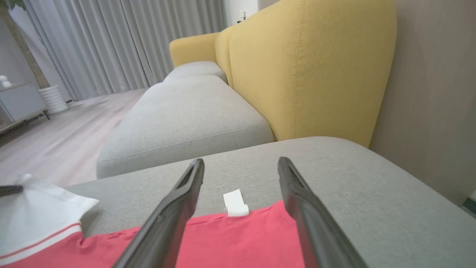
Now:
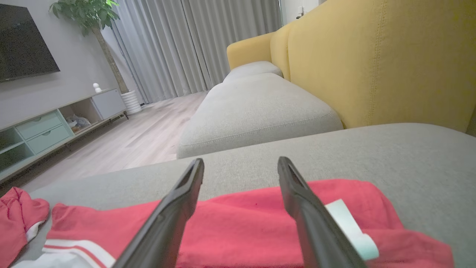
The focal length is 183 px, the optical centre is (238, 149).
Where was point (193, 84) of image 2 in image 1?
[132, 80]
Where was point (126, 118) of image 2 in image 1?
[47, 118]
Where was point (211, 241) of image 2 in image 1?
out of view
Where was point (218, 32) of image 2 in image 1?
[160, 26]
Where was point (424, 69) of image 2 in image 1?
[335, 87]
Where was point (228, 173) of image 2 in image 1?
[137, 204]
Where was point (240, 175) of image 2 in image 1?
[150, 207]
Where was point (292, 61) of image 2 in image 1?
[233, 65]
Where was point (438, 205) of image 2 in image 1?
hidden
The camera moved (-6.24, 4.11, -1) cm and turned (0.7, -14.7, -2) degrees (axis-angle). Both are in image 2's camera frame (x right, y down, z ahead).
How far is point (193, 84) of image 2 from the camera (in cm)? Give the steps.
In image 1: (132, 80)
Lens distortion: small
With the camera's turn undone = (132, 80) rotated by (-0.7, 14.7, 2) degrees = (190, 87)
Shift in x = 190 - 193 = -3 px, too small to triangulate
Estimated depth ≈ 357.7 cm
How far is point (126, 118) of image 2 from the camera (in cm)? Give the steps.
In image 1: (47, 118)
Lens distortion: too large to triangulate
Estimated depth ≈ 291.0 cm
